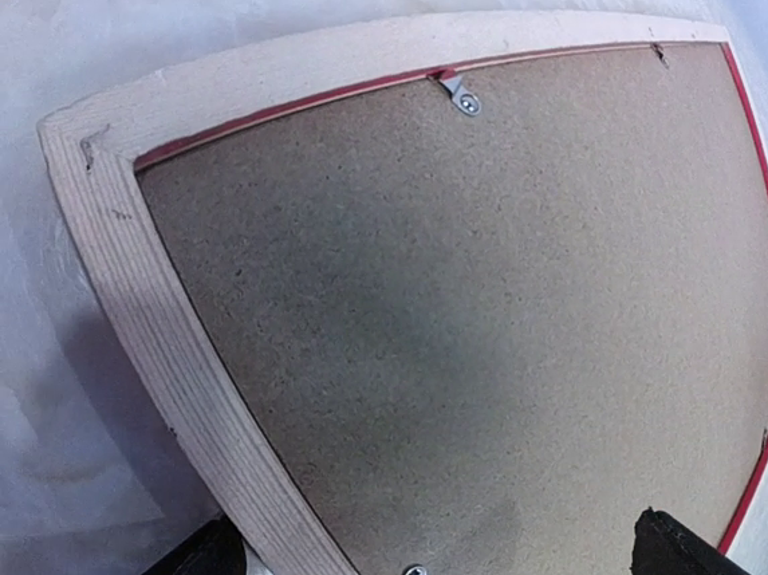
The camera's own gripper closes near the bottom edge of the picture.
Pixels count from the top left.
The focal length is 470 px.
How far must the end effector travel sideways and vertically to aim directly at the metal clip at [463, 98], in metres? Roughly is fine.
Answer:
0.01 m right and 0.09 m up
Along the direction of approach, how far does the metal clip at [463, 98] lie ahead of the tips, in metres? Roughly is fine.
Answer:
about 0.08 m
